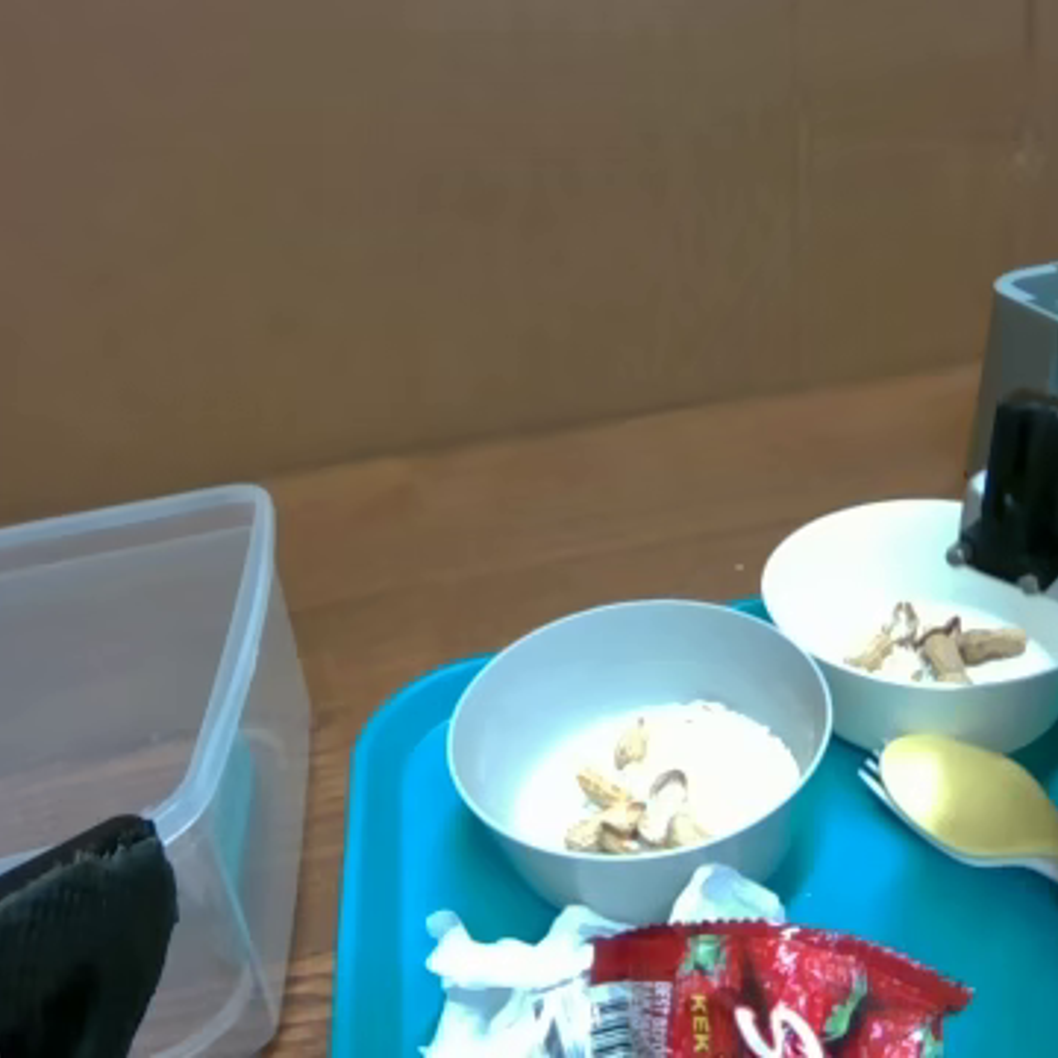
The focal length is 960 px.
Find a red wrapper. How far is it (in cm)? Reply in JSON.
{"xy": [727, 988], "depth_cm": 19.3}
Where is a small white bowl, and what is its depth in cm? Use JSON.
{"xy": [856, 562], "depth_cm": 38.8}
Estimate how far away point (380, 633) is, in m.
0.443
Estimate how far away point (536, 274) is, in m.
0.577
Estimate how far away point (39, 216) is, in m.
0.524
